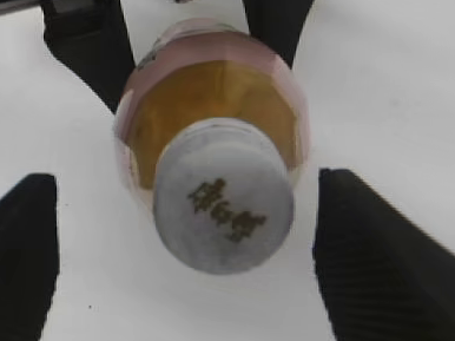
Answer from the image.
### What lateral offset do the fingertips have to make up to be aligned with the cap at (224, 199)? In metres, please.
right 0.007

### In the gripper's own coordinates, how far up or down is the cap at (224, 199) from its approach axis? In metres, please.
up 0.004

